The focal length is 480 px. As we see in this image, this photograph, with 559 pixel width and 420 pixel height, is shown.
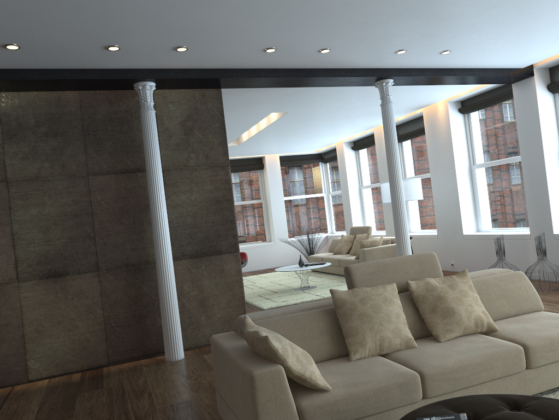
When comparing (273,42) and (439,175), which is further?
(439,175)

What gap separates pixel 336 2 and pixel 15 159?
3.46 metres

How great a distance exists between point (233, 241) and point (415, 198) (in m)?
3.84

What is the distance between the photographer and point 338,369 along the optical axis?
2.93 metres

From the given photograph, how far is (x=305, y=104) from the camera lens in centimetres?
739

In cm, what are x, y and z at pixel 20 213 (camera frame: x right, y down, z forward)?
(-259, 3, 485)

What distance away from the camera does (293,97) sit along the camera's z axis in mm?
6851

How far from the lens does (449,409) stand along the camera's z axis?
90.8 inches

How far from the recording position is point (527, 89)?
22.6 feet

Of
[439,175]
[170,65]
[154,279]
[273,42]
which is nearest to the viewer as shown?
[273,42]

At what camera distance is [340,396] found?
260 cm

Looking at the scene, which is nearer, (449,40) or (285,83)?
(449,40)

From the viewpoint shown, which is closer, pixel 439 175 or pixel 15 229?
pixel 15 229

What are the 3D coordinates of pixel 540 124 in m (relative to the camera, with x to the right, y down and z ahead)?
(3.64, -1.19, 6.74)

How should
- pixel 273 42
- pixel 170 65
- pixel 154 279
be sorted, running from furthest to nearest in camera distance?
pixel 154 279 → pixel 170 65 → pixel 273 42

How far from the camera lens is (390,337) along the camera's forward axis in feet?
10.3

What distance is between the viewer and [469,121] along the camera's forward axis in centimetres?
848

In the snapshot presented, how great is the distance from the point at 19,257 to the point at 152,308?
55.7 inches

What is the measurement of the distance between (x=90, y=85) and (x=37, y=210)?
138 cm

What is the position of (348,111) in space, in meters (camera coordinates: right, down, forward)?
(1.18, -1.68, 8.31)

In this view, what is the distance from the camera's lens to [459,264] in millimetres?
8561

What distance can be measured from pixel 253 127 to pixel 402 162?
3316mm

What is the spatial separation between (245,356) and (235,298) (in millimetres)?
2848
